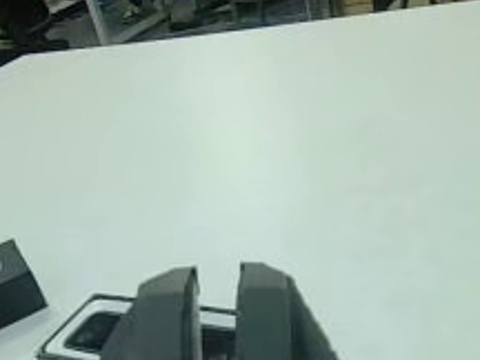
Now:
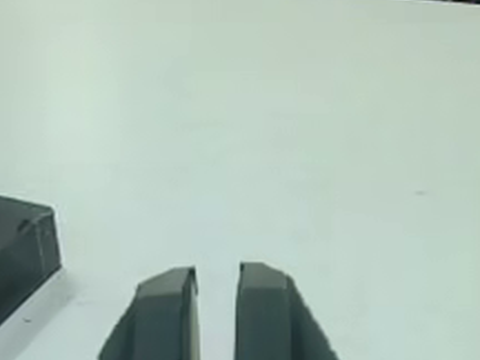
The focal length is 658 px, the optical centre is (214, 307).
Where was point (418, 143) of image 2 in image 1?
out of view
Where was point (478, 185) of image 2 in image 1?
out of view
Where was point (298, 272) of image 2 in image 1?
out of view
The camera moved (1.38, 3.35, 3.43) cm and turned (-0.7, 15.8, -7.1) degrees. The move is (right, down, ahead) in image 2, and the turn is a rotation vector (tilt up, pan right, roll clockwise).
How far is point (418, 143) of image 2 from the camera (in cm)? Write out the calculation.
Same point in image 1: out of view, so can't triangulate
Depth by eye ≈ 35.8 cm
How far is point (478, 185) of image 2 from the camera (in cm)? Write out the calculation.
Same point in image 1: out of view, so can't triangulate
Depth by eye ≈ 31.7 cm
